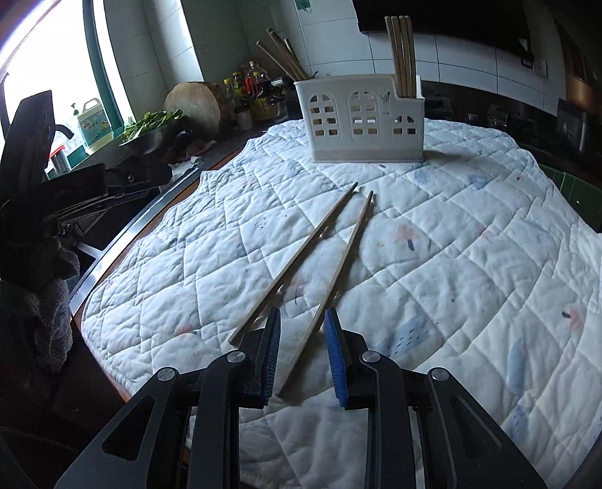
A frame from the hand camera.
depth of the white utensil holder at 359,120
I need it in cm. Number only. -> 29.4
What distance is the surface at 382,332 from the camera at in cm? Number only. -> 14.6
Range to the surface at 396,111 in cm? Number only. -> 26.7
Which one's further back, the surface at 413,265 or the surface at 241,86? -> surface at 241,86
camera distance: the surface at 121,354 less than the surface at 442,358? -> No
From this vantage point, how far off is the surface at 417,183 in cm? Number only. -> 27.1
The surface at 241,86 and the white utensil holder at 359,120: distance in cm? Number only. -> 83.8
